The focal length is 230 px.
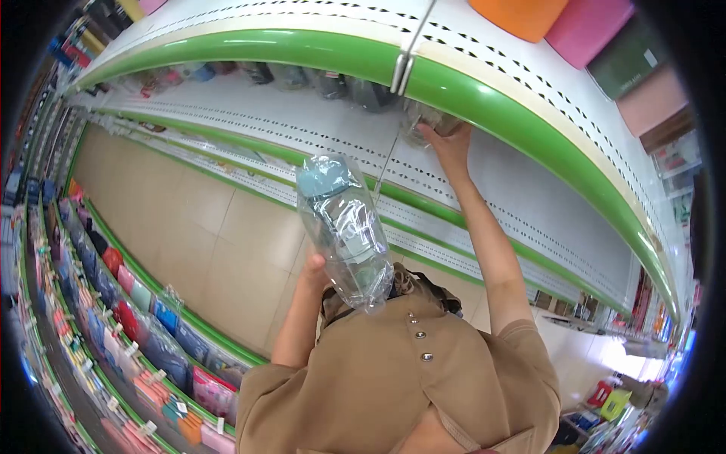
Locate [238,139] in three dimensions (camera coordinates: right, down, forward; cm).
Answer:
(-27.4, -21.1, 47.8)

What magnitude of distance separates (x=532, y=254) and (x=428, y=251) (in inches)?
30.70

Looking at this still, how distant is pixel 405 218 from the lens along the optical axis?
2.698 feet

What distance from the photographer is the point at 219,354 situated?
1.124m

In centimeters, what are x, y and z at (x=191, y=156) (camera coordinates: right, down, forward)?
(-114.5, -50.3, 129.8)

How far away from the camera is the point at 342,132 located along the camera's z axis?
1.472 feet

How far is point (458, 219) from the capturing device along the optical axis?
42.8 cm

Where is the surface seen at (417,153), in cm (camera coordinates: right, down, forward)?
(12.9, -15.0, 43.9)

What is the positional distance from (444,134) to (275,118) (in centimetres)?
35.5

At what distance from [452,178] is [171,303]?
179.8cm

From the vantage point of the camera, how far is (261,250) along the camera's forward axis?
167.3cm

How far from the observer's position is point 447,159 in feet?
1.134

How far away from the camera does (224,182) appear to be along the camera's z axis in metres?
1.346

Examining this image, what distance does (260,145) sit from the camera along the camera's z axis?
1.510ft

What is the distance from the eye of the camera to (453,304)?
1.631 ft
